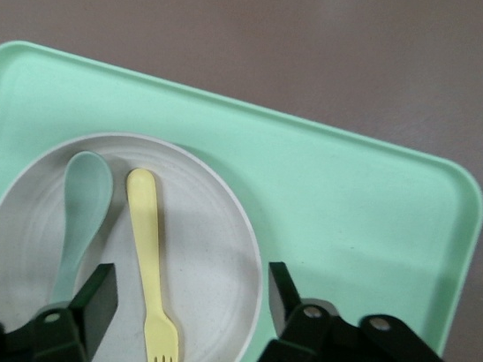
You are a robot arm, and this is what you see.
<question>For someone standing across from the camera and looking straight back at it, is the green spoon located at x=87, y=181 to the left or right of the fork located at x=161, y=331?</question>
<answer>Right.</answer>
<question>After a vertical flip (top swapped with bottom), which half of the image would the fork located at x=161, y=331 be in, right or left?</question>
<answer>Left.</answer>
